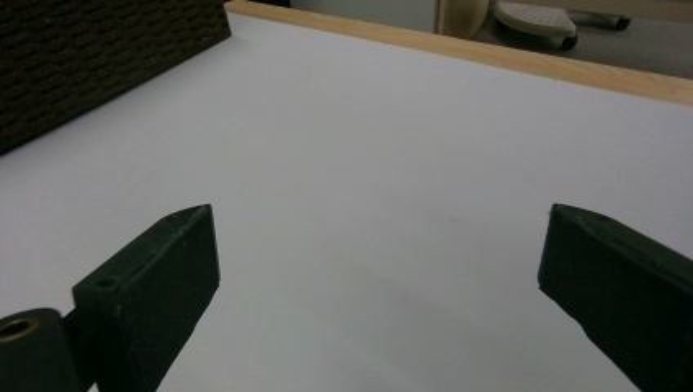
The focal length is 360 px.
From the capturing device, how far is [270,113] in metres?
0.361

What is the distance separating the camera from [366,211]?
25.9 centimetres

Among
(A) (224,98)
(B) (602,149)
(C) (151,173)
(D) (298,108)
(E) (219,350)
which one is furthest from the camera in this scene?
(A) (224,98)

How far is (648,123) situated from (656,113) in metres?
0.019

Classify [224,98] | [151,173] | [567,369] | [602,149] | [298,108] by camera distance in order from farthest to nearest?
[224,98] → [298,108] → [151,173] → [602,149] → [567,369]

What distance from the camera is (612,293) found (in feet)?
0.241

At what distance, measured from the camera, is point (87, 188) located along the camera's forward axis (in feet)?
0.999

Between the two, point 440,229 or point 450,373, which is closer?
point 450,373

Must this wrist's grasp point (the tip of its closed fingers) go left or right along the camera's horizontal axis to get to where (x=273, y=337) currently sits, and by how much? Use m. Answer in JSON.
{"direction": "left", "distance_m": 0.050}

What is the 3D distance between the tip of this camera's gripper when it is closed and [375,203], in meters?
0.152

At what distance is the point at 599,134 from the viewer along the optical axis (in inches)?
11.58

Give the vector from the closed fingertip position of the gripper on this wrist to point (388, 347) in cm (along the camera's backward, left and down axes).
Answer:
(-7.8, -1.4, 7.5)

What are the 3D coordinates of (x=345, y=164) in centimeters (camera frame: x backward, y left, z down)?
(-29.7, 0.0, -2.6)

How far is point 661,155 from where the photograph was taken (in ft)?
0.889

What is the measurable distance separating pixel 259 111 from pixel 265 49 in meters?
0.148

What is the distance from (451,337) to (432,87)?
26.1 cm

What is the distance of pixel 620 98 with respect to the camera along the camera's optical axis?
0.326 meters

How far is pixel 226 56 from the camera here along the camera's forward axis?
46.4 cm

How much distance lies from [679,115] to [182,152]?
1.440ft

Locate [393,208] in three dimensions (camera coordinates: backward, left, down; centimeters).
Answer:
(-25.9, -3.4, 0.9)

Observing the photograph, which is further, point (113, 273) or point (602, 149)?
point (602, 149)

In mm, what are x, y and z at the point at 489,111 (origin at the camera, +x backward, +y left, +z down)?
(-329, -133, -78)

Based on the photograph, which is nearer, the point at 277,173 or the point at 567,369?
the point at 567,369

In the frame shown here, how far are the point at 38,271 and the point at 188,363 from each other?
14.5cm

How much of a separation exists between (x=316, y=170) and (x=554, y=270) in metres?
0.223

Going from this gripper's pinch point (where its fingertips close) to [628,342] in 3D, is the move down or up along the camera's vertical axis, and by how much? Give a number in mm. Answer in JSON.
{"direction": "down", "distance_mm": 23}

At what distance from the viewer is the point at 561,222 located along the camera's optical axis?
8.5 cm
